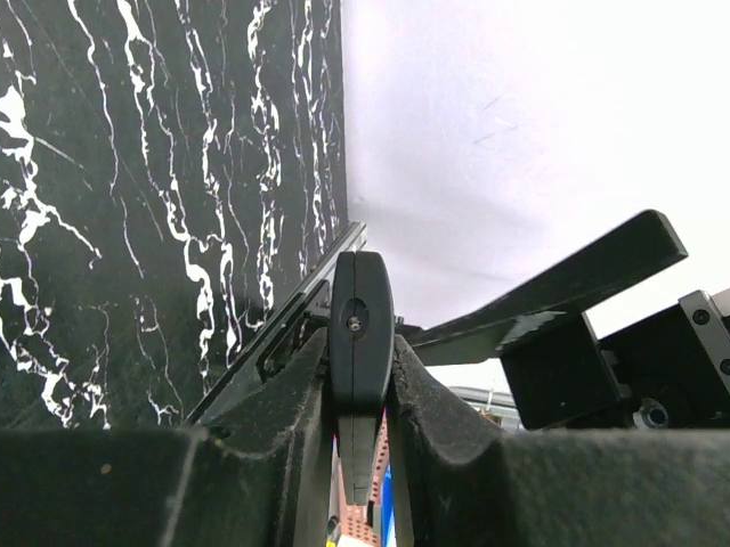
From the viewpoint of this photo, pixel (590, 131) is 66.0 centimeters away.
From the viewpoint of this photo, pixel (452, 156) is 73.1 centimeters away.
From the viewpoint of this photo, pixel (702, 250) is 68.6 centimeters away.
From the viewpoint of this photo, pixel (676, 376) is 19.4 centimeters away.
From the viewpoint of this photo, pixel (381, 78) is 71.0 centimeters away.
